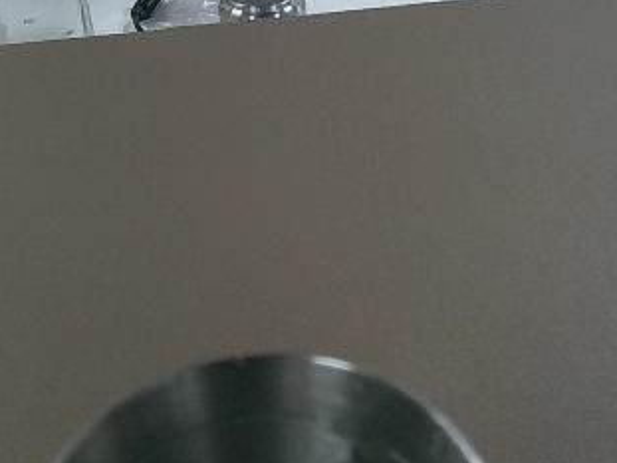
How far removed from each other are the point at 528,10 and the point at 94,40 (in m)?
0.208

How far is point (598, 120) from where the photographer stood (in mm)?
365

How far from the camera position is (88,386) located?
0.263 meters

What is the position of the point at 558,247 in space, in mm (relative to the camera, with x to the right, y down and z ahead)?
(82, 5, 304)

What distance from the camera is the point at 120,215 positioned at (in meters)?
0.327

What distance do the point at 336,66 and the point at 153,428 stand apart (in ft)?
1.036

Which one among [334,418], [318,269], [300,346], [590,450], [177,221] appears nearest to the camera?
[334,418]

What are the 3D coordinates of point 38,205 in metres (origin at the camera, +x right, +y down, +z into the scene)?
(-0.098, -0.009, 0.334)

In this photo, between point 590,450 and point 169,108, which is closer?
point 590,450

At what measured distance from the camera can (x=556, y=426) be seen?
24.7 centimetres

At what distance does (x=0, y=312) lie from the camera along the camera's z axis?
289 millimetres

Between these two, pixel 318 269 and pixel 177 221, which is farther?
pixel 177 221

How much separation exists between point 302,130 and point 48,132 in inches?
4.09

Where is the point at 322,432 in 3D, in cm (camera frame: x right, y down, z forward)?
(0.2, 2.4, 11.3)

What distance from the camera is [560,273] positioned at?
295mm

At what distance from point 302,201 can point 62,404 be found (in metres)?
0.114

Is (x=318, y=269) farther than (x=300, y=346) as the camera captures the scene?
Yes

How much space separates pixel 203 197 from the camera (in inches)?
13.14

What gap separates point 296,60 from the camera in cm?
41.4

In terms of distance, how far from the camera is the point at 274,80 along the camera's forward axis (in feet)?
1.316

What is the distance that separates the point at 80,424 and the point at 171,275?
2.52 inches

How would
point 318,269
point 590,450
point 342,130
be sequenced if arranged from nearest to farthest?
1. point 590,450
2. point 318,269
3. point 342,130
